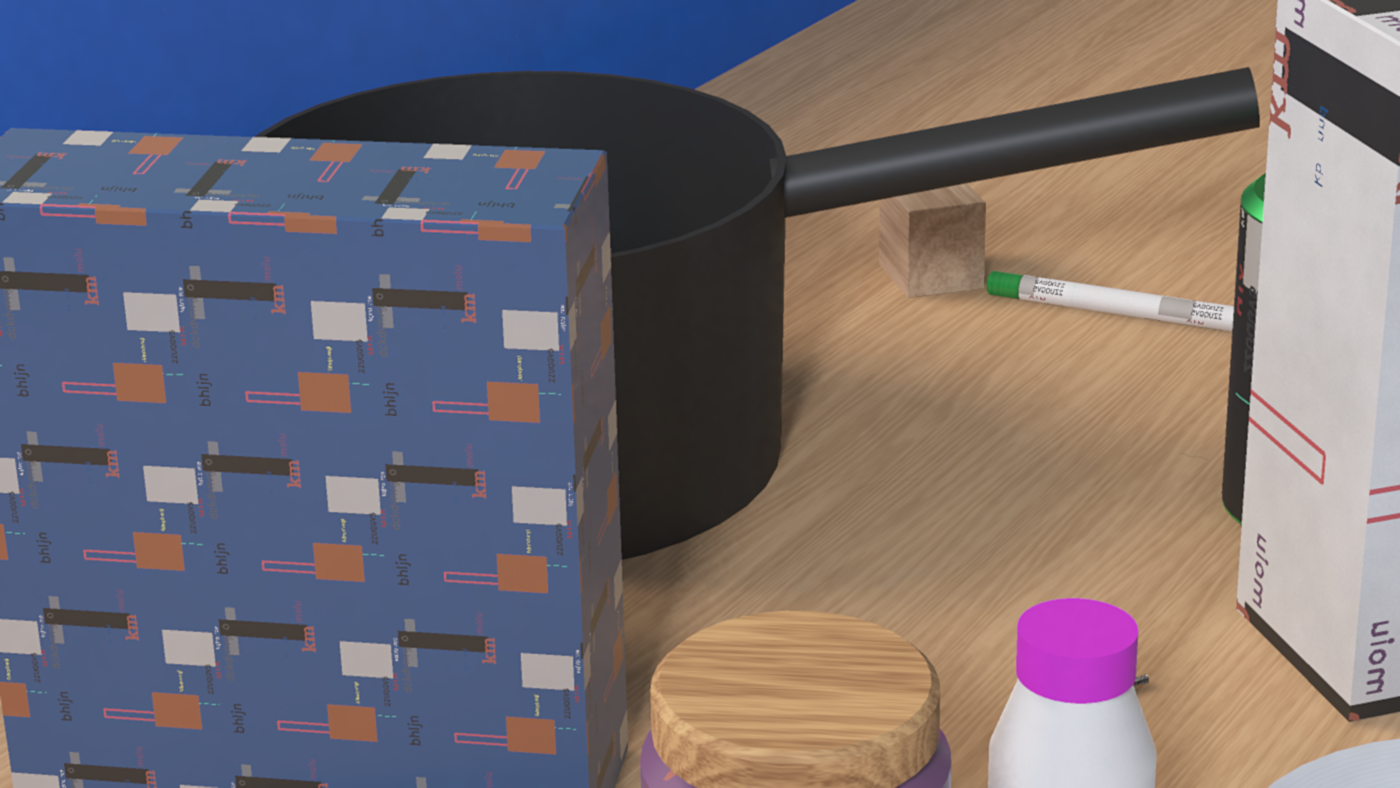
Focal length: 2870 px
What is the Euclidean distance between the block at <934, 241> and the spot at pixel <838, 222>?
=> About 94 millimetres
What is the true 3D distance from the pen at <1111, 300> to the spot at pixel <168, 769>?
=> About 485 millimetres
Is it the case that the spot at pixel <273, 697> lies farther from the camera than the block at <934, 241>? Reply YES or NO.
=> NO
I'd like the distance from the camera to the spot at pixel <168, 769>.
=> About 844 millimetres
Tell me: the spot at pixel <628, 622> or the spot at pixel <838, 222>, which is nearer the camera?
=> The spot at pixel <628, 622>
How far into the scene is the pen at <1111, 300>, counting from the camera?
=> About 1172 millimetres
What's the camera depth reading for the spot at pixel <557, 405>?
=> About 771 millimetres
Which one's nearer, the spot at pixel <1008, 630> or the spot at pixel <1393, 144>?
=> The spot at pixel <1393, 144>
